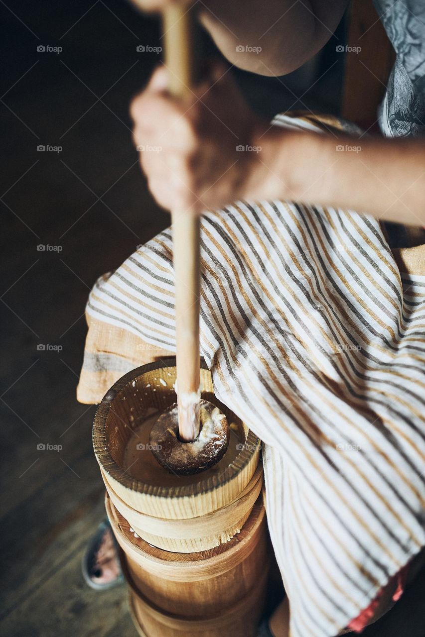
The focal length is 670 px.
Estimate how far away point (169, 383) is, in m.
0.939
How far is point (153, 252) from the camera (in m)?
0.964
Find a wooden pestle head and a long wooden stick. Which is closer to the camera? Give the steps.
Wooden pestle head: at (193, 448), depth ≈ 86.0 cm
Long wooden stick: at (185, 238), depth ≈ 67.5 cm
Depths: 67.5 < 86.0
Answer: long wooden stick
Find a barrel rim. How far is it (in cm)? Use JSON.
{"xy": [160, 489], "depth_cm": 75.7}
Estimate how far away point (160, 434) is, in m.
0.880
